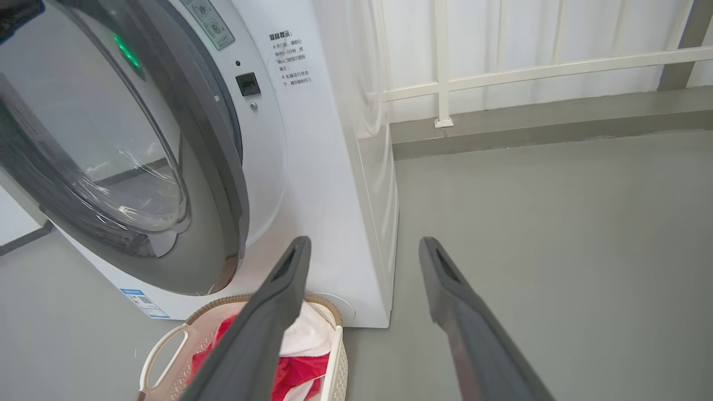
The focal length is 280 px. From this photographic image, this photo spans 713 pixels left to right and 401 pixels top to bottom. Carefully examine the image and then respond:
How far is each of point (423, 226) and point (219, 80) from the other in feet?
2.096

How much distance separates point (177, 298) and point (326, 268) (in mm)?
387

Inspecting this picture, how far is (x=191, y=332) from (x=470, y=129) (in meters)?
1.153

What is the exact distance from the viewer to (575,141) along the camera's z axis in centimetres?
101.6

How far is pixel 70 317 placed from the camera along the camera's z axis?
81.3 centimetres

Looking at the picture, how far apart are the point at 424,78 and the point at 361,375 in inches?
45.59

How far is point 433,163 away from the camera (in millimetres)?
1105

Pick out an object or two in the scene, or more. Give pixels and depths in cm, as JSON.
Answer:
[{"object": "washing machine", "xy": [335, 183], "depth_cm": 34.8}, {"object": "small dark latch socket", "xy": [248, 83], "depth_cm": 30.7}, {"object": "small blue label", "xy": [139, 301], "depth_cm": 64.7}]

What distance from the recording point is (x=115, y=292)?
86.0 cm

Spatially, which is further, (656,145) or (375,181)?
(656,145)

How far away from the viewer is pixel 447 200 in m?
0.888

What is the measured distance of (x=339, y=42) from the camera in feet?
1.006

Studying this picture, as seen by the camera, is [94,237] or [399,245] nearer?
[94,237]

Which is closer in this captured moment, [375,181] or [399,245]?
[375,181]

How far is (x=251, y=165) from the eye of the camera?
375 millimetres

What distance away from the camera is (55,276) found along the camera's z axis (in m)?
1.021

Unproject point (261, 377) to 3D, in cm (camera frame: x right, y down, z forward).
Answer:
(-2.2, 3.7, 6.4)

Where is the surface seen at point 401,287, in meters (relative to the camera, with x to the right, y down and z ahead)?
(0.111, 0.153, 0.648)
